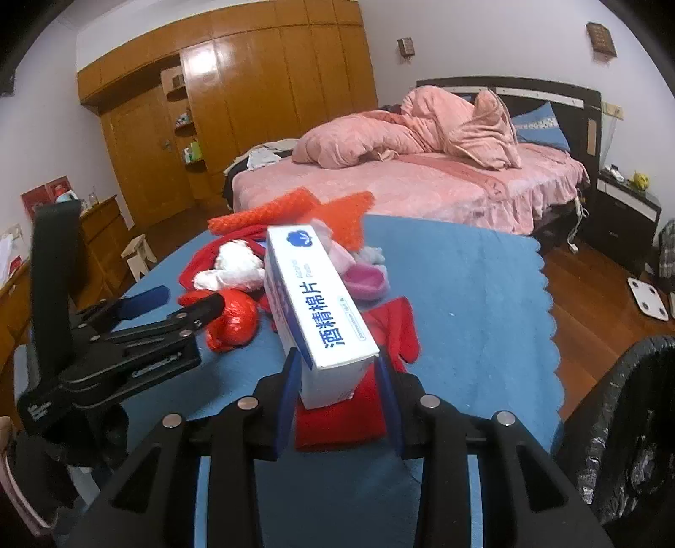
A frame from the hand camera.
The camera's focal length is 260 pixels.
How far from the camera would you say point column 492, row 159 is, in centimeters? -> About 73.8 centimeters
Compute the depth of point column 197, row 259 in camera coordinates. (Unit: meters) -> About 0.287 meters
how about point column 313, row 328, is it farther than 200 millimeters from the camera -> No
